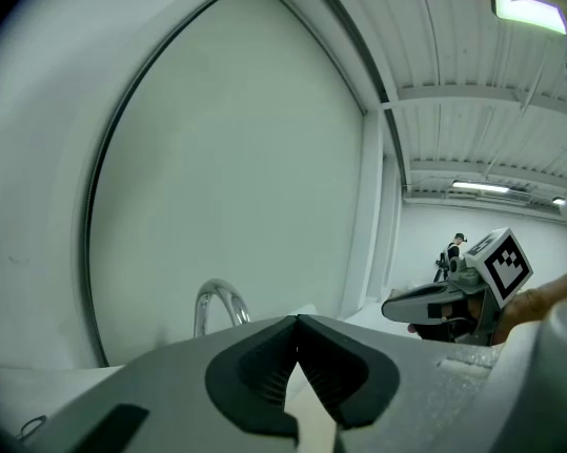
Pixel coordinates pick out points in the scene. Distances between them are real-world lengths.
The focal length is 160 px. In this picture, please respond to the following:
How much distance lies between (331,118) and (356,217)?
863 mm

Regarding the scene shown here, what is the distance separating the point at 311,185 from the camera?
0.826m

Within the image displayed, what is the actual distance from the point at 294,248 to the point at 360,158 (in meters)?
1.255

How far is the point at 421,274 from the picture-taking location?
9.785ft

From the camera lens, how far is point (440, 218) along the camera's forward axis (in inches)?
114.11

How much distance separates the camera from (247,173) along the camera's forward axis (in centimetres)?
53.9

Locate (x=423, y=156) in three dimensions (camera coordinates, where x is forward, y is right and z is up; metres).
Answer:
(2.193, 2.575, 1.369)

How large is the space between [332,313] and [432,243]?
12.130 feet

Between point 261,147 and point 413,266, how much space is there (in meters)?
4.368

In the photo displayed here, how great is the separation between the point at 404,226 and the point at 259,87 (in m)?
4.320

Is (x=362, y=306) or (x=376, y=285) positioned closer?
(x=362, y=306)

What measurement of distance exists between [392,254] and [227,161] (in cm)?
316.7

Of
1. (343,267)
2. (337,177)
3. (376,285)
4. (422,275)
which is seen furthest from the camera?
(422,275)

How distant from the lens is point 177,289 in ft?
1.270

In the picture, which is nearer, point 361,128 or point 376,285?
point 361,128

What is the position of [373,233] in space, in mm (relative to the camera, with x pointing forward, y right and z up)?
(1329, 836, -64)

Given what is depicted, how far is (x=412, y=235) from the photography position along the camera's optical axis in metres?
3.240

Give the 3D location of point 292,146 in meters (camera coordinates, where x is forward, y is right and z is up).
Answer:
(0.694, 0.039, 0.372)

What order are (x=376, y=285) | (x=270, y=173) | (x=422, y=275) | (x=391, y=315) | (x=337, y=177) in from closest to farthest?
(x=391, y=315) < (x=270, y=173) < (x=337, y=177) < (x=376, y=285) < (x=422, y=275)

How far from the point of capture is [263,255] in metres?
0.617

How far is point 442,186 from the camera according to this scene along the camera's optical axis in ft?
9.335

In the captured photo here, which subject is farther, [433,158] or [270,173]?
[433,158]

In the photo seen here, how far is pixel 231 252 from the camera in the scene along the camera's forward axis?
1.689 feet
